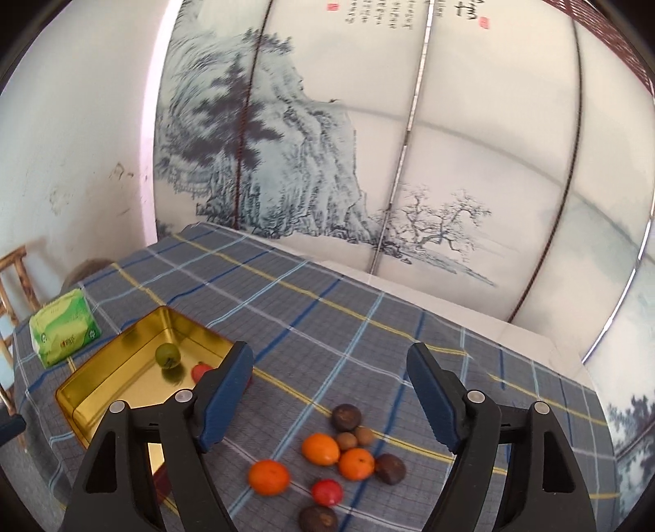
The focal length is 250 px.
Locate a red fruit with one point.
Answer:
[201,370]

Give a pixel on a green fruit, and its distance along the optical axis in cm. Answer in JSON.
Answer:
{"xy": [168, 355], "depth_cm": 27.1}

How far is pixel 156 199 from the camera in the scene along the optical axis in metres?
0.891

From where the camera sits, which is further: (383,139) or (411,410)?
(383,139)

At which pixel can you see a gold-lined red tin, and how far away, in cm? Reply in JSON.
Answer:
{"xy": [123, 360], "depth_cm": 25.7}

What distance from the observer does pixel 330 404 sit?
0.992 feet

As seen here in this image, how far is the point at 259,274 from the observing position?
1.788ft

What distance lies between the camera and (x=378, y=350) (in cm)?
40.7

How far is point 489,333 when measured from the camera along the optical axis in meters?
0.506

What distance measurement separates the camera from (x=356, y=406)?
1.001 feet

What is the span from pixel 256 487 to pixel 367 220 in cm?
68.3

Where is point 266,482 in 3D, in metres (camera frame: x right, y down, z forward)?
(-0.058, 0.192, 0.173)

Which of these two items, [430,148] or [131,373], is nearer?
[131,373]

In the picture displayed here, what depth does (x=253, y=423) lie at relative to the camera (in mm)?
256

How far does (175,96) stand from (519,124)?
1.158 meters

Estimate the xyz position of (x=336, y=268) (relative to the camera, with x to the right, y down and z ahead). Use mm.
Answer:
(20, -23, 651)

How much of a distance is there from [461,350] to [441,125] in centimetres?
55.7

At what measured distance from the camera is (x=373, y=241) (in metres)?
0.741

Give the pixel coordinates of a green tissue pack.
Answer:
[64, 327]

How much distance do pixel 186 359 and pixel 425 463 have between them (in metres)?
0.352

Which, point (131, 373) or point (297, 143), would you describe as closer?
point (131, 373)
